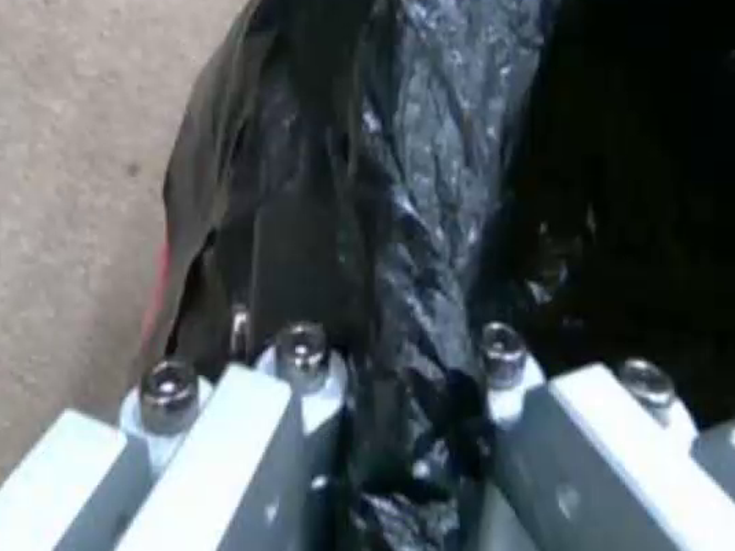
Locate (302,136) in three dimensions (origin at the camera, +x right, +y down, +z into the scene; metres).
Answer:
(-0.012, -0.020, 0.127)

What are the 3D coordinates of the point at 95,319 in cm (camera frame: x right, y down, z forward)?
(-14.3, 1.8, 34.4)

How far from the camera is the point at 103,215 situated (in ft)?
1.161

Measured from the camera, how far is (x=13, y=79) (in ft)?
1.121

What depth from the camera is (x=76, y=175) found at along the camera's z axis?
0.350 meters

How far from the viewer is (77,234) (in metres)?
0.346

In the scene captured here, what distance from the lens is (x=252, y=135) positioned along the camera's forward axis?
0.139 metres

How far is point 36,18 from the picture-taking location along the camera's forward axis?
352 mm

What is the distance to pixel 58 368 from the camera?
332 millimetres

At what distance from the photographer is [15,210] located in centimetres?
33.3

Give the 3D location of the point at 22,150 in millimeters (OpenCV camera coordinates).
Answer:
(-184, -49, 339)

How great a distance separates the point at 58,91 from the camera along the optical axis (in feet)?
1.154
